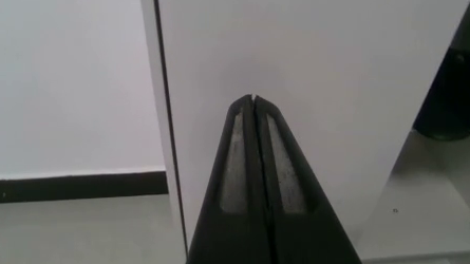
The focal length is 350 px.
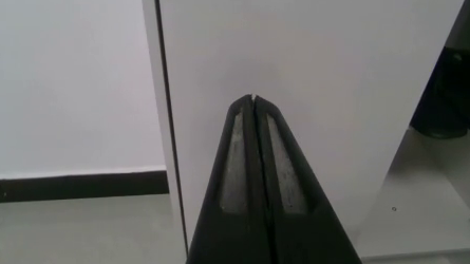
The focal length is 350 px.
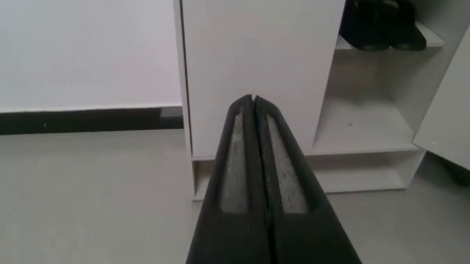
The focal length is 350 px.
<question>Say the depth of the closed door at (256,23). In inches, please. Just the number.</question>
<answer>18.8</answer>
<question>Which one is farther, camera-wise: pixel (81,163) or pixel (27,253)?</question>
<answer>pixel (81,163)</answer>
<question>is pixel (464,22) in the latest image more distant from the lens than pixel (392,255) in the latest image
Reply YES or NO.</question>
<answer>NO.</answer>
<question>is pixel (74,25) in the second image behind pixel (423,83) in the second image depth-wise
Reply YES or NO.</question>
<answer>YES.</answer>
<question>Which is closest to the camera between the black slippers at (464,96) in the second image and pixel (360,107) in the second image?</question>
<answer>pixel (360,107) in the second image</answer>
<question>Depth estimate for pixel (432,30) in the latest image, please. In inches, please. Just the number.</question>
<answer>25.3</answer>
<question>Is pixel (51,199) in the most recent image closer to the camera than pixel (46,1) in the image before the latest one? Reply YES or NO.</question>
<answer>NO.</answer>
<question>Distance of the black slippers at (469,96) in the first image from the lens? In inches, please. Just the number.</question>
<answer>17.1</answer>
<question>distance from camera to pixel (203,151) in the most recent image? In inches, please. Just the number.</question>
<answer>24.5</answer>
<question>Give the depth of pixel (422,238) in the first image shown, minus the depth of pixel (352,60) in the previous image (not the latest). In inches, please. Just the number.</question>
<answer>10.1</answer>
